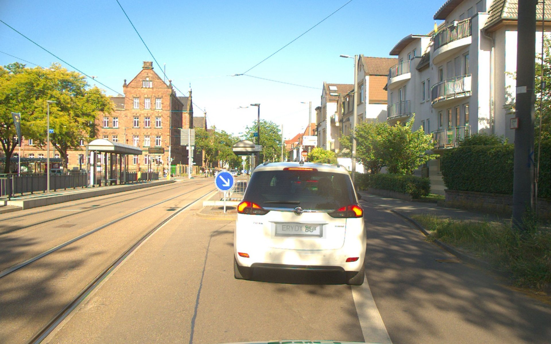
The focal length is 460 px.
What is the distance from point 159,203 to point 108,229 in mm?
8770

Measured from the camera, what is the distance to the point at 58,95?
171 ft

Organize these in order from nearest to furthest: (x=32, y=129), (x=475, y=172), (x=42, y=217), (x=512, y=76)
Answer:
1. (x=42, y=217)
2. (x=475, y=172)
3. (x=512, y=76)
4. (x=32, y=129)

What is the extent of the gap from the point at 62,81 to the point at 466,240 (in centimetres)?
5194

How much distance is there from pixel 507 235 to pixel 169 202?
16.5 meters

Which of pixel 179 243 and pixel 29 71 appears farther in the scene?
pixel 29 71

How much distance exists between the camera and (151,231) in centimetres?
1161

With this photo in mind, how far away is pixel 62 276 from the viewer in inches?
264

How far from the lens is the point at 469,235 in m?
10.2

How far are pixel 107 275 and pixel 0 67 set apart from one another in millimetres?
63601

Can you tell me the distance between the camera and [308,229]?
5.82 metres

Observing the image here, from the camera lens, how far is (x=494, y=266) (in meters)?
7.57

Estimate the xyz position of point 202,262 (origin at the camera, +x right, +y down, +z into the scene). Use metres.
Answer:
(-1.28, 1.48, 7.68)

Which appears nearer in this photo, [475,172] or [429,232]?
[429,232]

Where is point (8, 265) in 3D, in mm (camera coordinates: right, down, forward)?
(-4364, 1471, 7439)

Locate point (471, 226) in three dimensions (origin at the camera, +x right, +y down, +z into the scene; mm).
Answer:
(4349, 1253, 10534)

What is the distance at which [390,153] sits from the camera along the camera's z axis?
28761mm

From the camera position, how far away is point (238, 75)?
835 inches

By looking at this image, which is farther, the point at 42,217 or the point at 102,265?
the point at 42,217

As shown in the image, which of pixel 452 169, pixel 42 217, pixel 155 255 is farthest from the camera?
pixel 452 169

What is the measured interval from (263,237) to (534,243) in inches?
143

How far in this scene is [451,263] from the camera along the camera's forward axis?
8.17 metres

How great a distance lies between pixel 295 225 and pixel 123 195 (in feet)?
78.4
